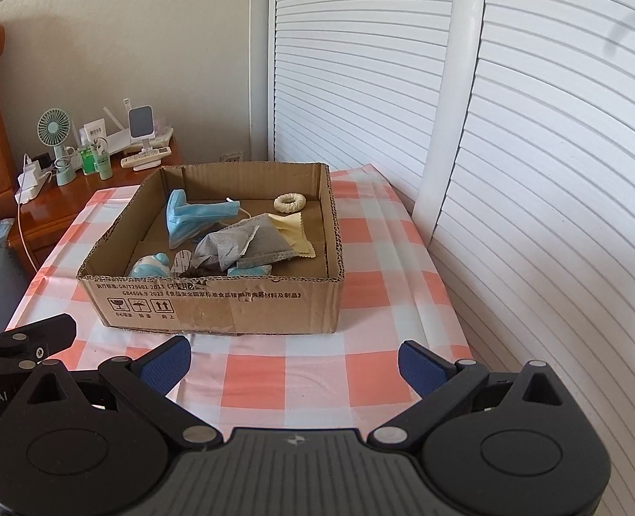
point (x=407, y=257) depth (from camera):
40.4 cm
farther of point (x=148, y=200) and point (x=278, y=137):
Point (x=278, y=137)
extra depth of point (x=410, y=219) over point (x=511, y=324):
11.5 cm
